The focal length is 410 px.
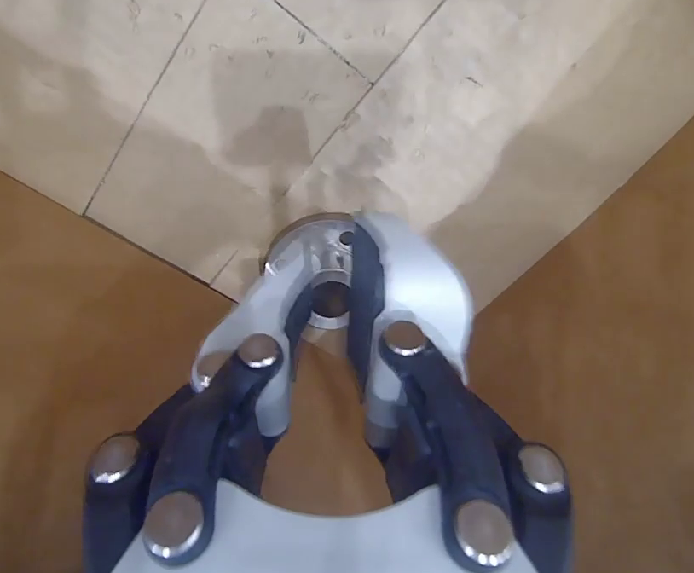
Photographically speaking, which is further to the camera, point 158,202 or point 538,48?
point 158,202

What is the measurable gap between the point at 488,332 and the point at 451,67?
0.12 meters

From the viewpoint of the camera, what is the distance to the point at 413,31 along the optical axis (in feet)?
0.44

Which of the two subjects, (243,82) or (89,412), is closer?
(89,412)

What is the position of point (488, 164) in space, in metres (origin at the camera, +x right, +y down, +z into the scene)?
(0.056, -0.049, 0.163)

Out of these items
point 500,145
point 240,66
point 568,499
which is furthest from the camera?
point 500,145

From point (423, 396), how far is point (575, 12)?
14.4cm

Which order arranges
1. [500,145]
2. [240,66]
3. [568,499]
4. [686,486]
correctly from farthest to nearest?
[500,145], [240,66], [686,486], [568,499]

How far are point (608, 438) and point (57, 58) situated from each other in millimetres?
222

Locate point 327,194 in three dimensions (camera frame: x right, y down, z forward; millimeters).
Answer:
(-10, -37, 165)

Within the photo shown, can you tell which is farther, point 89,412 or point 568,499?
point 89,412

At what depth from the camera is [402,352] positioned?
87 millimetres

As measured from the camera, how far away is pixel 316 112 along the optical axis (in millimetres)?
146

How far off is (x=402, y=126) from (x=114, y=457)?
0.443 ft

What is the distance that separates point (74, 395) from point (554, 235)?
191 mm

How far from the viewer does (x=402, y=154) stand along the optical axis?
15.8 centimetres

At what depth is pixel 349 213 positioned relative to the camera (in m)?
0.17

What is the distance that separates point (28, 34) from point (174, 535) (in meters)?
0.16

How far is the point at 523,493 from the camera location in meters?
0.07

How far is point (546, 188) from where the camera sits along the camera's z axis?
17.0 cm

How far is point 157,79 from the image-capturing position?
13.5 centimetres

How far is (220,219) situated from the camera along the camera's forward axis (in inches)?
6.59

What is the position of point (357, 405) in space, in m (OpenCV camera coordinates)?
(0.003, 0.056, 0.197)
